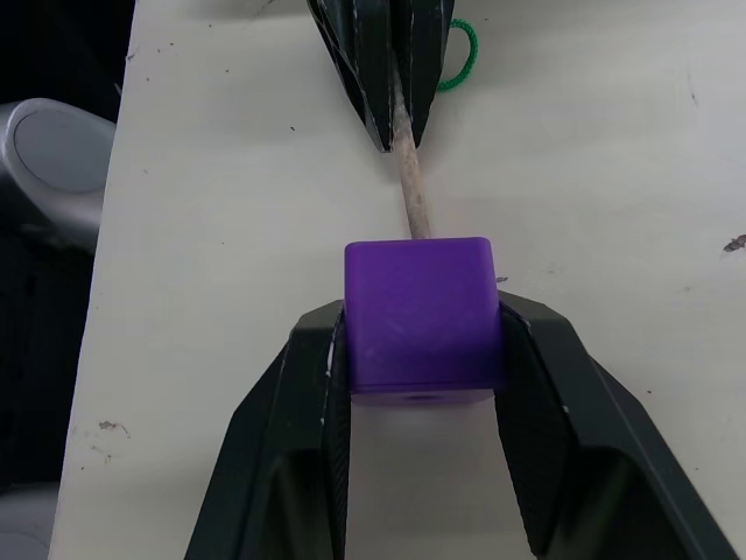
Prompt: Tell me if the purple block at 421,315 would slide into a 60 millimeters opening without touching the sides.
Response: Yes.

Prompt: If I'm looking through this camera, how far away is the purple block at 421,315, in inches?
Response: Roughly 3.2 inches.

